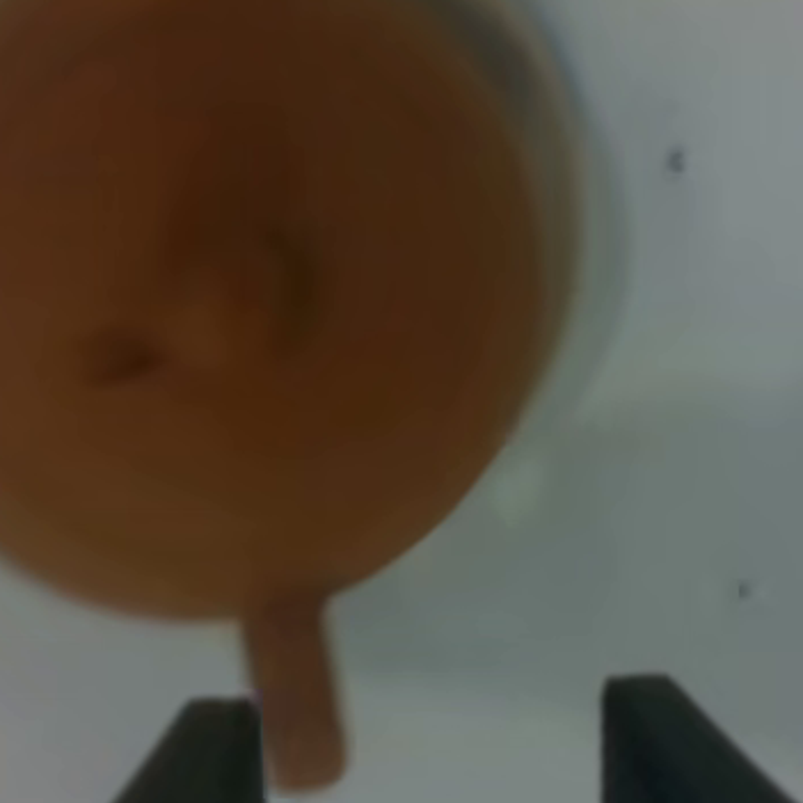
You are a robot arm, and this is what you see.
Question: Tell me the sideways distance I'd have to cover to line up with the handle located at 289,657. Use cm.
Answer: Left by 1.2 cm.

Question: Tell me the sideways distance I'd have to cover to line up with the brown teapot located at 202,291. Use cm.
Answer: Left by 2.1 cm.

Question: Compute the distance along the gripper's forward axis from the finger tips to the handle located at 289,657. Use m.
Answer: Around 0.057 m.

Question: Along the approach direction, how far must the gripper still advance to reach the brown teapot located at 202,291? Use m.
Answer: Around 0.055 m.

